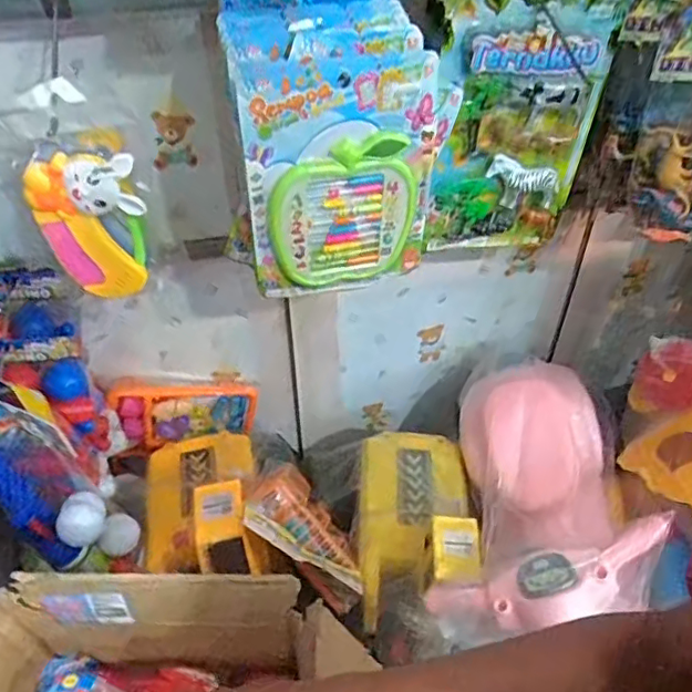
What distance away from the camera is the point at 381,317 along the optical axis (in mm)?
1278

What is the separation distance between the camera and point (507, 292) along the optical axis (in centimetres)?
132.1

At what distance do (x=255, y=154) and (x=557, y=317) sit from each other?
0.918 m

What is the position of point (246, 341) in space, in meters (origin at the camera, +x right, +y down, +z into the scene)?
(-0.196, -0.008, 1.259)

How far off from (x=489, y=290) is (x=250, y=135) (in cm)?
75.2

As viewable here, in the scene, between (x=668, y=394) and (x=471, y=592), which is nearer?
(x=471, y=592)

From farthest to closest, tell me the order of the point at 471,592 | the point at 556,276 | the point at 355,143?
the point at 556,276 → the point at 471,592 → the point at 355,143

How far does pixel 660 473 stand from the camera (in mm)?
1106

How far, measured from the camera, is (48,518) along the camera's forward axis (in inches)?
38.50

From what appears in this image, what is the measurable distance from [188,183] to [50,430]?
418mm

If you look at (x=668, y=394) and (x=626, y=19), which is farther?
(x=668, y=394)

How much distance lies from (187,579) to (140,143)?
2.088 ft

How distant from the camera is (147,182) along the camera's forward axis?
0.978 meters

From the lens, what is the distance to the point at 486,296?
131.4 cm

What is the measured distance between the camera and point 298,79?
643mm

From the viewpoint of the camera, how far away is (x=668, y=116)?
33.28 inches

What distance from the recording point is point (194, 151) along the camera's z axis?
3.176ft

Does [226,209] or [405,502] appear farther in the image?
[405,502]

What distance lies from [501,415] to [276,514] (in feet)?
1.538

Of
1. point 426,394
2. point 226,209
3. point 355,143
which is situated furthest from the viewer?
point 426,394

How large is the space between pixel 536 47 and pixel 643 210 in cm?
27.9

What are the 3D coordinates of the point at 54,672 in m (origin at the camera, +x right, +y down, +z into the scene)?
(-0.321, 0.360, 0.690)

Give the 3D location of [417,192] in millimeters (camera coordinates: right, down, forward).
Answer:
(86, -183, 771)
